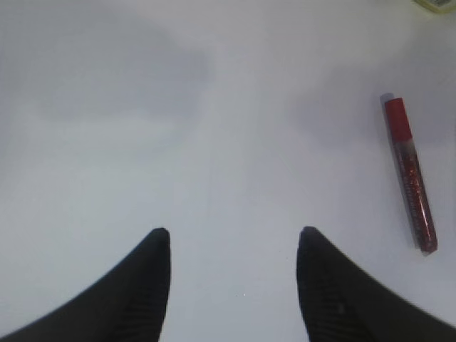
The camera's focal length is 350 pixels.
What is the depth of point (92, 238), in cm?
26.9
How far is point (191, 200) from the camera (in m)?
0.273
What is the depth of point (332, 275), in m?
0.087
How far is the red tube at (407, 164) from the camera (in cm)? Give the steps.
Actual size ≈ 12.5 cm
Edge pixels: (392, 100), (429, 253)
Size in the image = √((429 − 392)² + (253 − 100)²) = 157 px
Depth = focal length × actual size ÷ size in the image = 350 × 12.5 ÷ 157 = 27.9 cm
